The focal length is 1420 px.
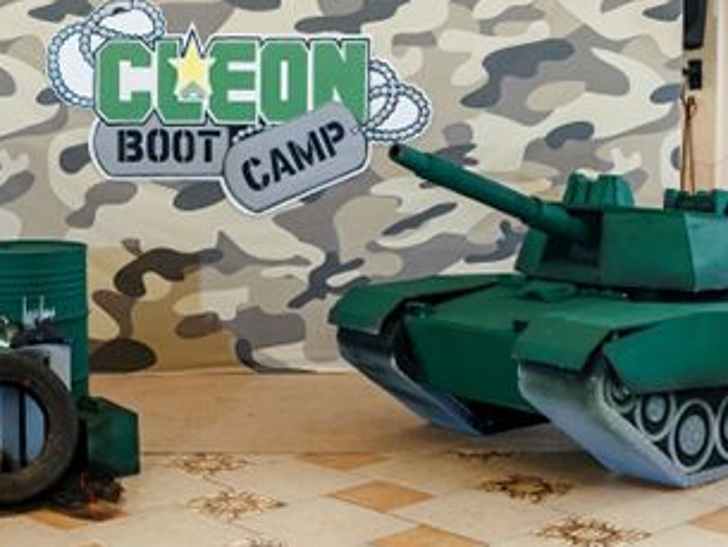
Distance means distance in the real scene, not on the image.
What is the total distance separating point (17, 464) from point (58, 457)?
0.17 metres

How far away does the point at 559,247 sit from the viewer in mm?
5357

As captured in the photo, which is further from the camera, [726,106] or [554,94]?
[726,106]

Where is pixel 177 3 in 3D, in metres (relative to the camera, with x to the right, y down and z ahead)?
(-0.85, -1.24, 6.44)

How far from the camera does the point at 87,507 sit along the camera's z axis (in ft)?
14.3

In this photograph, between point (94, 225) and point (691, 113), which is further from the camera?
point (691, 113)

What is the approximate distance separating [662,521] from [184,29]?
3222 mm

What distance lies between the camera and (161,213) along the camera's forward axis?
21.3 feet

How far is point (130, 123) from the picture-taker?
642 cm

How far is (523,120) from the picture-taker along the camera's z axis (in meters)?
6.77

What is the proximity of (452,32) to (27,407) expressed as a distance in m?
3.09

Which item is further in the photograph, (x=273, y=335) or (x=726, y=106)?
(x=726, y=106)

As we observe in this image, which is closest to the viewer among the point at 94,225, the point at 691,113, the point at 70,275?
the point at 70,275

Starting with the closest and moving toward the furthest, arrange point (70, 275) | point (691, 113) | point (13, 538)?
point (13, 538)
point (70, 275)
point (691, 113)

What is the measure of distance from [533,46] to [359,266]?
1.32m

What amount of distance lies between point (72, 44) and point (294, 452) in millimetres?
2305

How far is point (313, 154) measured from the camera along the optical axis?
259 inches

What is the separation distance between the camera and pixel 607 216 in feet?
17.0

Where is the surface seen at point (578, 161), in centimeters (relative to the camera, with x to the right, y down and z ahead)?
(101, -53, 684)

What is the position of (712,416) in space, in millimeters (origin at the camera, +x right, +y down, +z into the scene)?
(1146, 470, 4871)

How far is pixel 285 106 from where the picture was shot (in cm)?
654

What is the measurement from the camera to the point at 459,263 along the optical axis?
6.76 m

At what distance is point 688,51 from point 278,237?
291 cm
